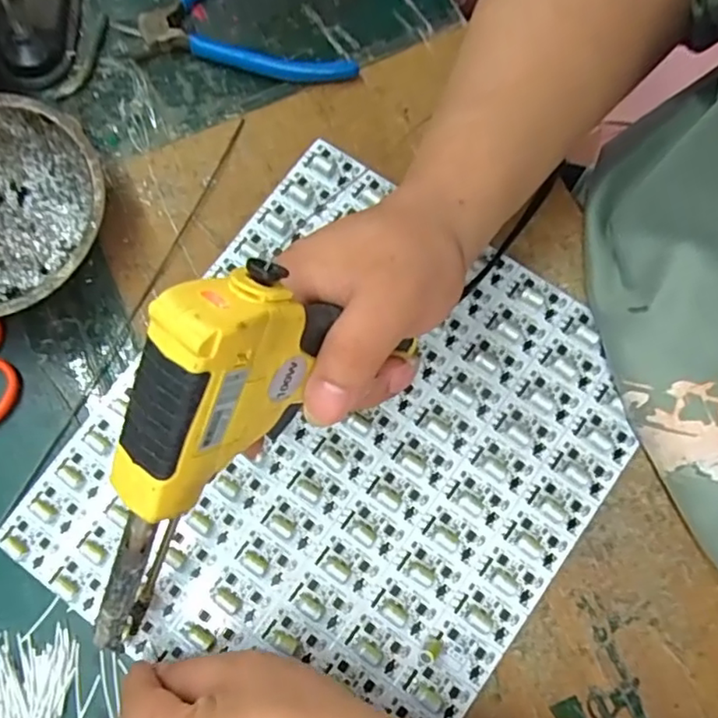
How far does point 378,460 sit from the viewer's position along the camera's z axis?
311mm

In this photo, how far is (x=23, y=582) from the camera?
10.98 inches

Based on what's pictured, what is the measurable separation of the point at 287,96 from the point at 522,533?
290 millimetres

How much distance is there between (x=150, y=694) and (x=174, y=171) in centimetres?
28.5

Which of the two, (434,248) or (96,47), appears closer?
(434,248)

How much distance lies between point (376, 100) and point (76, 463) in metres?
0.277

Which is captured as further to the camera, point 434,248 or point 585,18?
point 585,18

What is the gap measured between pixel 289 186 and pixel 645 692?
327 millimetres

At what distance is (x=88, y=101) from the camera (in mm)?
372

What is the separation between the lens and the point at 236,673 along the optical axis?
0.730ft

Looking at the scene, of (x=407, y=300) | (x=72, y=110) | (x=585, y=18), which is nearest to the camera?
(x=407, y=300)

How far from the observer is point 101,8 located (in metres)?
0.389

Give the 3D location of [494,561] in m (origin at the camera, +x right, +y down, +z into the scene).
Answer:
(0.068, 0.105, 0.300)

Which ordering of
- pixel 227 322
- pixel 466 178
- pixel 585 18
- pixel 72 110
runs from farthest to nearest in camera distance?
pixel 72 110
pixel 585 18
pixel 466 178
pixel 227 322

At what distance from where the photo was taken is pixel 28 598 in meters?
0.276

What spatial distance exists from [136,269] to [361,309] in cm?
17.2

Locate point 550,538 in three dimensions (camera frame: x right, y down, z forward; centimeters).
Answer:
(9.7, 9.4, 30.6)

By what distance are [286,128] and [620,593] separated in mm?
320

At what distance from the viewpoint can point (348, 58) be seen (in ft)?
1.308

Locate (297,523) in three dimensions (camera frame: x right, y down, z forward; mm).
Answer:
(-33, 87, 297)

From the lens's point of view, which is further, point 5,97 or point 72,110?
point 72,110

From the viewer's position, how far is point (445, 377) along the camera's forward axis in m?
0.328

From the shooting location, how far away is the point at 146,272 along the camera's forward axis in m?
0.335
